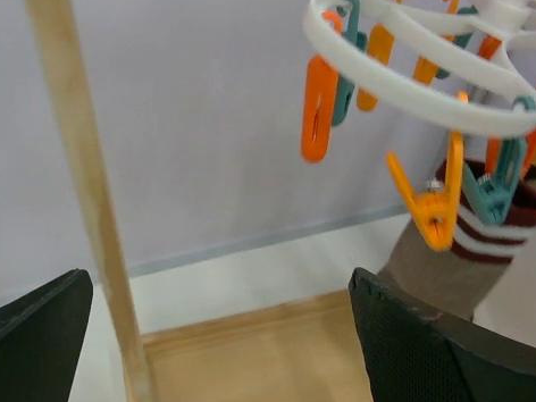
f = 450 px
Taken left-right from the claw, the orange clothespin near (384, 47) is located 10.8 centimeters to the right.
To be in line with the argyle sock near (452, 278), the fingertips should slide 16.9 centimeters to the right.
